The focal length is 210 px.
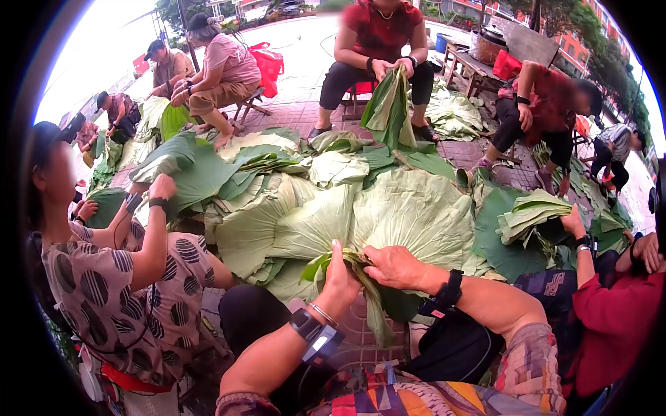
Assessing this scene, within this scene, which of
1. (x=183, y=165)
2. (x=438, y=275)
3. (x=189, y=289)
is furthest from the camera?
(x=183, y=165)

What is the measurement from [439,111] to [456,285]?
1355 mm

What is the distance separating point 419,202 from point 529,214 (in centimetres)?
40.7

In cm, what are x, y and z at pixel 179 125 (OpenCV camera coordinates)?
(-109.7, -52.8, 97.7)

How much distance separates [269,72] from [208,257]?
126.3cm

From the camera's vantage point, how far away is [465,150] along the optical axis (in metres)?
1.14

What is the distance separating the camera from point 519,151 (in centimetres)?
114.6

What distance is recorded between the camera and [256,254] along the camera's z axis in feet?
2.38

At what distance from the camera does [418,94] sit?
100.7cm

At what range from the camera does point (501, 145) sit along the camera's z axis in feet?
2.67

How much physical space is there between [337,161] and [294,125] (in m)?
0.59

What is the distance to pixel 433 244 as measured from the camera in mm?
694

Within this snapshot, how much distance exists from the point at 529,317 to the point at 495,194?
747 millimetres

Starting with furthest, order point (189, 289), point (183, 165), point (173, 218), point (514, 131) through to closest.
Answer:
point (514, 131)
point (183, 165)
point (173, 218)
point (189, 289)

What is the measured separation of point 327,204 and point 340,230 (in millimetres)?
107

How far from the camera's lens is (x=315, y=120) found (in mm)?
1307

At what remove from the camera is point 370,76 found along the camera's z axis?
2.687 feet

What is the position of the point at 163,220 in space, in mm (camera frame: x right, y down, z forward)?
(-449, 34, 371)

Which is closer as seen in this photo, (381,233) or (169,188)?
(169,188)

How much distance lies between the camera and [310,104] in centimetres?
141.8

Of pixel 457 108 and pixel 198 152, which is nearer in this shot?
pixel 198 152

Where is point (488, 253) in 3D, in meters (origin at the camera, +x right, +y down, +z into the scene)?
(0.502, 0.168, 0.627)

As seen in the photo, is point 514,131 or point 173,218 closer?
point 173,218
